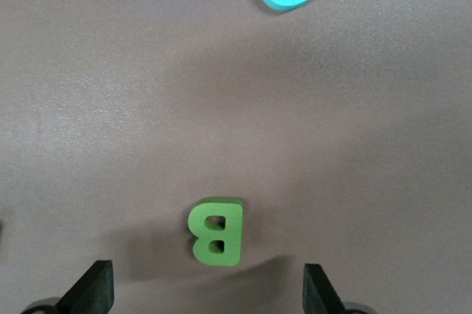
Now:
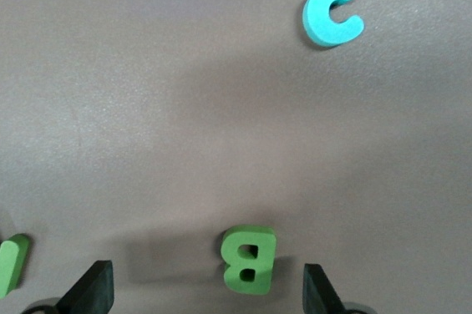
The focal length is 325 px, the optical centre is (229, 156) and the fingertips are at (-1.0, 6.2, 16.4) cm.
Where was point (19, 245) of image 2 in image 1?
out of view
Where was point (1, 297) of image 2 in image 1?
out of view
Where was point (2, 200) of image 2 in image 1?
out of view
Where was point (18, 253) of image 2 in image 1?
out of view
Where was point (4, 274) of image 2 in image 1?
out of view
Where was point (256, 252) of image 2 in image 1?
[224, 223]
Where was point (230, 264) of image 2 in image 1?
[198, 236]
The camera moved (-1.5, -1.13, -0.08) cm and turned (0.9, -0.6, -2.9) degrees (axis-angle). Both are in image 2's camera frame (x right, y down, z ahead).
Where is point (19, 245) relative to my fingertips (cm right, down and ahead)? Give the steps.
In image 1: out of view, so can't triangulate
Depth ≈ 15.1 cm
Right of the camera ≈ -9.9 cm
Down from the camera ≈ 4.2 cm
From the fingertips = (right, down, depth) - fingertips = (-9.9, 4.2, 15.1) - (-1.0, 6.2, 16.4) = (-8.9, -2.0, -1.3) cm
Is that point where the fingertips would close? no
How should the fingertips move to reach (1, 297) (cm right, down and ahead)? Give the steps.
In image 1: out of view, so can't triangulate
Depth ≈ 15.5 cm
Right of the camera = (x - centre x) · depth / focal length = (1 - 229) · 15.5 / 325 = -10.9 cm
Down from the camera = (y - centre y) · depth / focal length = (297 - 156) · 15.5 / 325 = 6.7 cm
From the fingertips = (right, down, depth) - fingertips = (-10.9, 6.7, 15.5) - (-1.0, 6.2, 16.4) = (-9.9, 0.5, -0.9) cm
Is that point where the fingertips would close? no
